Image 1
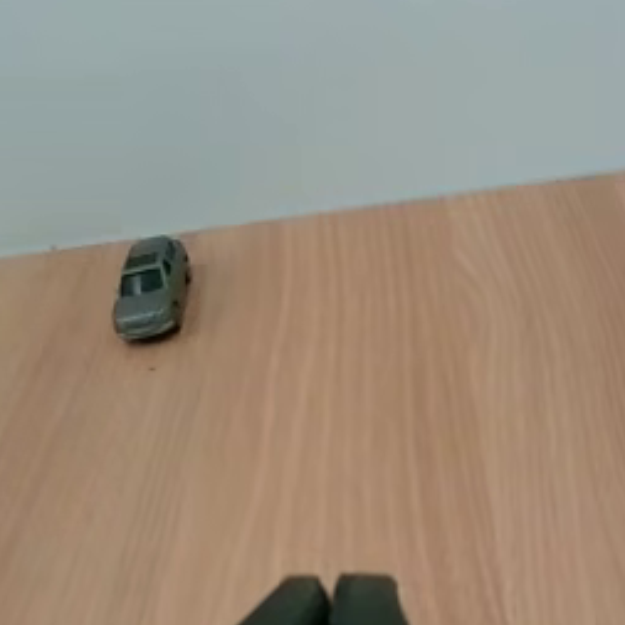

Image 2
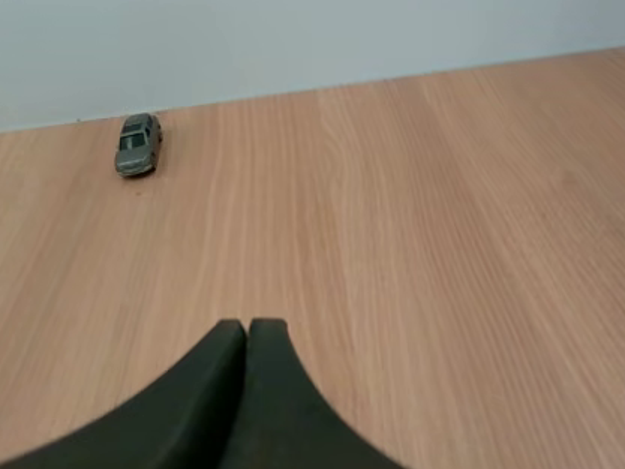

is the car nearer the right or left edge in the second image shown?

left

